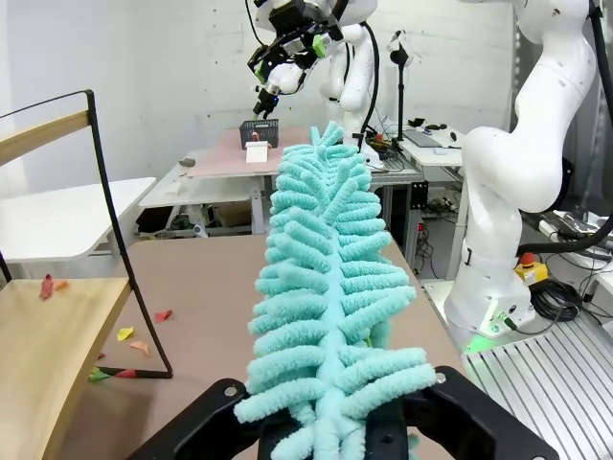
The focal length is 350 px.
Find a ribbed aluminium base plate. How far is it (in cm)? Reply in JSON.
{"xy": [566, 383], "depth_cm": 49.3}
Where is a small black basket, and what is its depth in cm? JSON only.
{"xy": [260, 131], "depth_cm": 173.3}
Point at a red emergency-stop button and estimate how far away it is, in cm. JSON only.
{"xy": [526, 262], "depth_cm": 71.2}
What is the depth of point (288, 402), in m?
0.082
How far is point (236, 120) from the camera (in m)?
3.017
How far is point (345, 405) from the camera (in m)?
0.080
